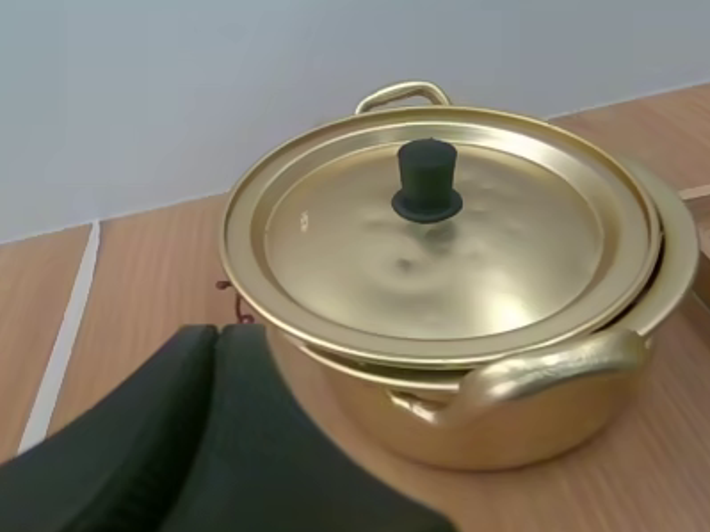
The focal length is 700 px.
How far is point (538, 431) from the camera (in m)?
0.234
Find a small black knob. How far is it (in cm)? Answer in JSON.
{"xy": [427, 200], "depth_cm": 26.6}
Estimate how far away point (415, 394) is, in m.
0.221
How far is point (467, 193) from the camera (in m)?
0.281
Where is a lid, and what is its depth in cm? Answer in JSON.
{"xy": [443, 235], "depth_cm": 26.1}
